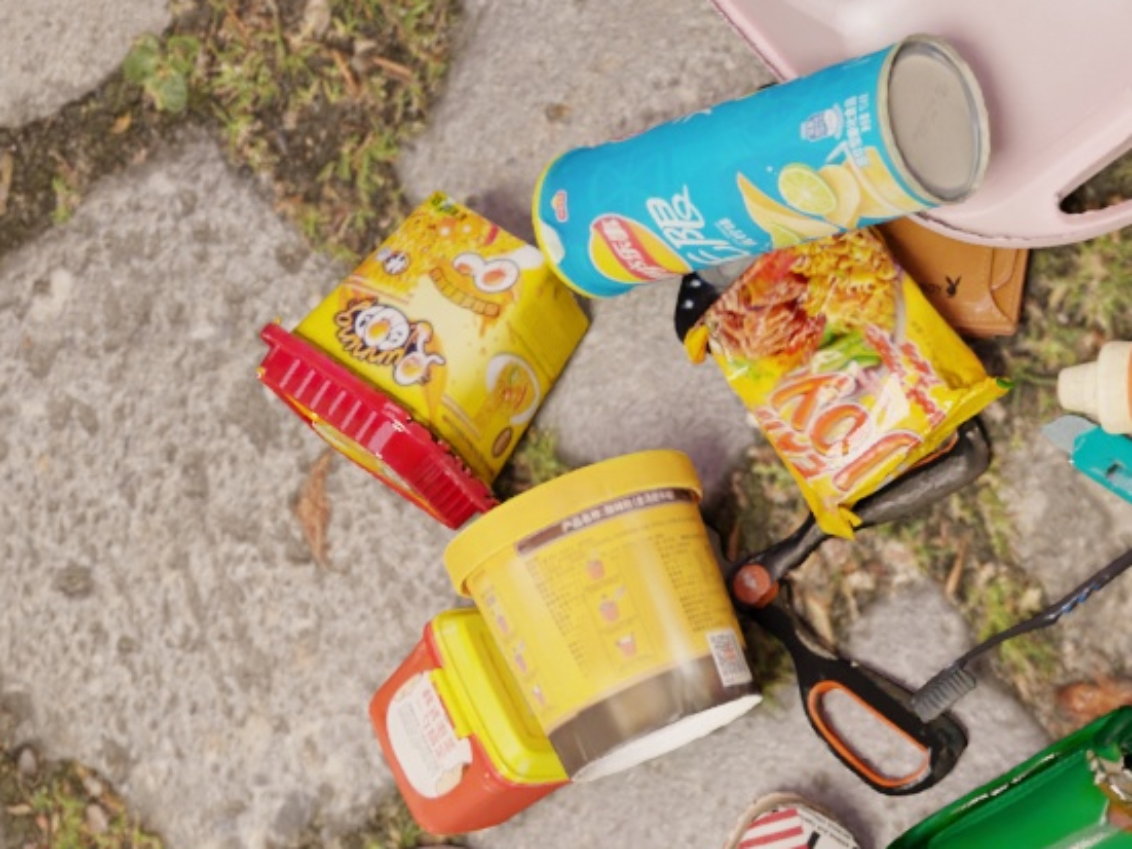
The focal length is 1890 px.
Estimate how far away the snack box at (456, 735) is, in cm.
87.3
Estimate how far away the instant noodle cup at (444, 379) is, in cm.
90.4
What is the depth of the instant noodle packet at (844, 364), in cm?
84.6
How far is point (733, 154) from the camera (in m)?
0.782
